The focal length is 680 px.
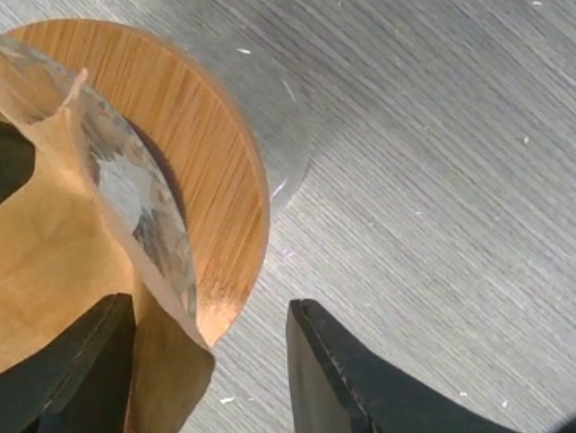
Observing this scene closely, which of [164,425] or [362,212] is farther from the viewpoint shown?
[362,212]

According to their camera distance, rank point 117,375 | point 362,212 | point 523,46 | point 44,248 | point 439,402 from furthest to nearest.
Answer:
point 362,212, point 523,46, point 44,248, point 117,375, point 439,402

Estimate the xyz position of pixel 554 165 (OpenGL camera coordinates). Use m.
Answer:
(0.110, 0.021, -0.296)

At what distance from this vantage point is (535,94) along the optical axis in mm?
290

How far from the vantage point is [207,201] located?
0.555 feet

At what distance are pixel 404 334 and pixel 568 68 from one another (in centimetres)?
13.3

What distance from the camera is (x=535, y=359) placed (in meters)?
0.318

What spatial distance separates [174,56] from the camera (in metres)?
0.162

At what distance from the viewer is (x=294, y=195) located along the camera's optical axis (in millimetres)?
316

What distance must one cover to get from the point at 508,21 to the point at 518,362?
149 millimetres

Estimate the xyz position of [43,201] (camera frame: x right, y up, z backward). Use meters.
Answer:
(-0.058, 0.004, -0.158)

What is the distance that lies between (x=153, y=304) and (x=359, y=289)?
20.3cm

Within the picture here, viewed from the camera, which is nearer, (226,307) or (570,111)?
(226,307)

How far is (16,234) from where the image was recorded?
15.9 cm

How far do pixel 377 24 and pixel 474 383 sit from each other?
0.168 meters

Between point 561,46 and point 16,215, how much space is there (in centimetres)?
22.4

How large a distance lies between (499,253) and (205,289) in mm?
175

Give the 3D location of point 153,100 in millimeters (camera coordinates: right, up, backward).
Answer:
(-33, 28, -165)

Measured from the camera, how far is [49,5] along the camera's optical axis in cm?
31.1

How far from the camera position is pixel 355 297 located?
12.73 inches

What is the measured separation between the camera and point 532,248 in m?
0.306

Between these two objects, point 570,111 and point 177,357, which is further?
point 570,111

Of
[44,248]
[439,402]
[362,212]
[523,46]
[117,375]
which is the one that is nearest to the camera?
[439,402]
